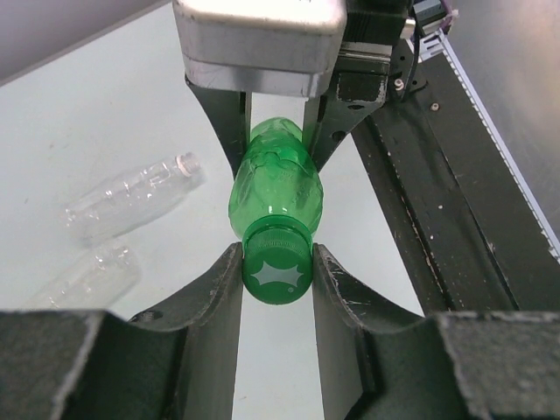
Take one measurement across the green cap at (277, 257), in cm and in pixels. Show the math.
Physical size ≈ 3.8 cm
Opposite edges: (277, 216), (277, 304)
Apparent size = 304 - 216 = 88 px
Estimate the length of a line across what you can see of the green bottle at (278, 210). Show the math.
Physical size ≈ 5.1 cm
Opposite edges: (230, 204), (321, 217)
Apparent size = sqrt((321 - 230)^2 + (217 - 204)^2) = 92 px
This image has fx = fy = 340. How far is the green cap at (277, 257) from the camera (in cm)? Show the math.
Depth = focal length * physical size / apparent size = 340 * 3.8 / 88 = 14.7 cm
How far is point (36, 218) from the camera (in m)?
0.548
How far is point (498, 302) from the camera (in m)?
0.368
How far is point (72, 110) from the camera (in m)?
0.582
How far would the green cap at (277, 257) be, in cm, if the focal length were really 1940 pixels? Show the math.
Depth = focal length * physical size / apparent size = 1940 * 3.8 / 88 = 83.8 cm
